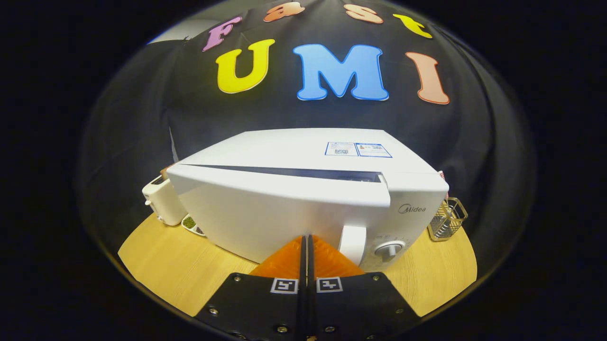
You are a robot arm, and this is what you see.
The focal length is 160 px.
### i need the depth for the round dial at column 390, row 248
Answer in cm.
approximately 15.0 cm

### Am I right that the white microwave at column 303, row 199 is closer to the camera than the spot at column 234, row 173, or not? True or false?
true

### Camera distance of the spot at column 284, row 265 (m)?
approximately 0.089 m

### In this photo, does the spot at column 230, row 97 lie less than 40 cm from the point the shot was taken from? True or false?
false

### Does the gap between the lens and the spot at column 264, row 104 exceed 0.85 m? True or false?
false

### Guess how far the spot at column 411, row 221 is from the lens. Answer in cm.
approximately 12.9 cm

